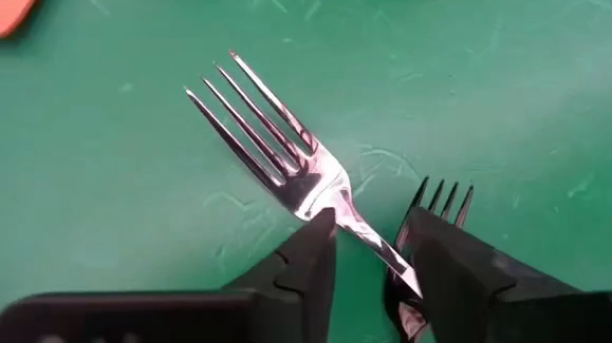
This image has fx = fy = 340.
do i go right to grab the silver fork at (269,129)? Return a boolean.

False

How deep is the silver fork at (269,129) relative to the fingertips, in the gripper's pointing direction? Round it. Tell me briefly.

4 centimetres along the approach axis.

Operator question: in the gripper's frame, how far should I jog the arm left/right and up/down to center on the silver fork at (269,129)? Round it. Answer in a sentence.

It's 4 centimetres to the left and 2 centimetres up in the gripper's frame.

